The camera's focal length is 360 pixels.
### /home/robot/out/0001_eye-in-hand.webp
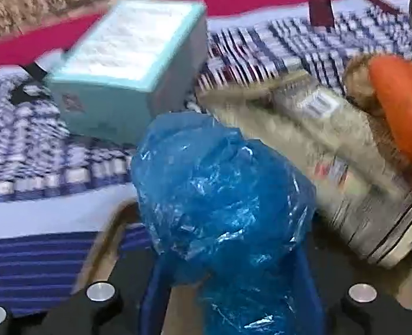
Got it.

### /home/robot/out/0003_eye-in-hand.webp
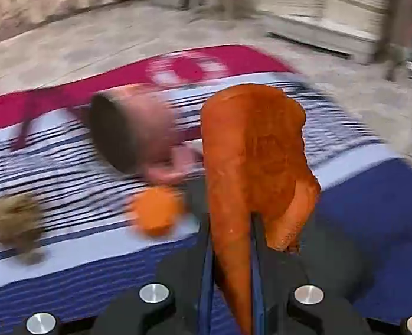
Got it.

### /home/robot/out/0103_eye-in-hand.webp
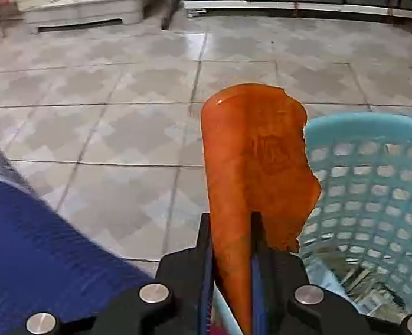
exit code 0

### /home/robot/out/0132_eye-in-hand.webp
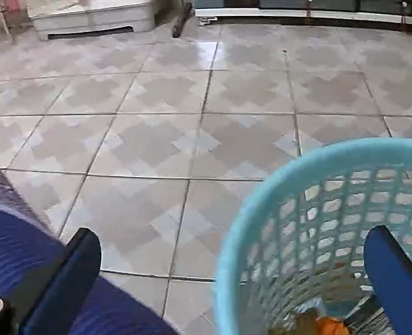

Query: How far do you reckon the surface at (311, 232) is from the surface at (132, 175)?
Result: 0.76 m
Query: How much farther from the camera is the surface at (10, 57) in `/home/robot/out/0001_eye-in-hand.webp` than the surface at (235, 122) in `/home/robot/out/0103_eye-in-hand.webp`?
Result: 0.22 m
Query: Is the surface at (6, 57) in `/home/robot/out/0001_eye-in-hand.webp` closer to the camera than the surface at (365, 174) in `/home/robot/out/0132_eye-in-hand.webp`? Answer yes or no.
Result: No
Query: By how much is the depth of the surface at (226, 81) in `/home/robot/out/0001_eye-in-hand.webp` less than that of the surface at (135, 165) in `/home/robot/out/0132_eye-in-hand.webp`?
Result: 0.78 m
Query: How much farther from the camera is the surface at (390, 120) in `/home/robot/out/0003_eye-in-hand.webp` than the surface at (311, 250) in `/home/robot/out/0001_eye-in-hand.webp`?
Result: 1.31 m
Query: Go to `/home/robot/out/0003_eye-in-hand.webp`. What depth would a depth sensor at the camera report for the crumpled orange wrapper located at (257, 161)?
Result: 0.11 m
